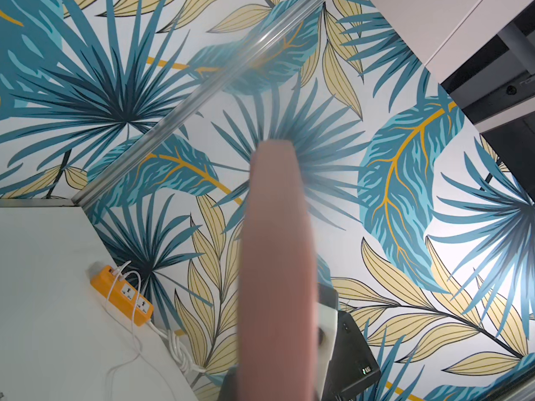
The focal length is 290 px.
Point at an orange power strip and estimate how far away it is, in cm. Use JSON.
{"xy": [130, 302], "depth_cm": 68.9}
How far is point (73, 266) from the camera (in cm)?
65.0
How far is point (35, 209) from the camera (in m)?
0.657
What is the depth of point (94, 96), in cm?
57.0
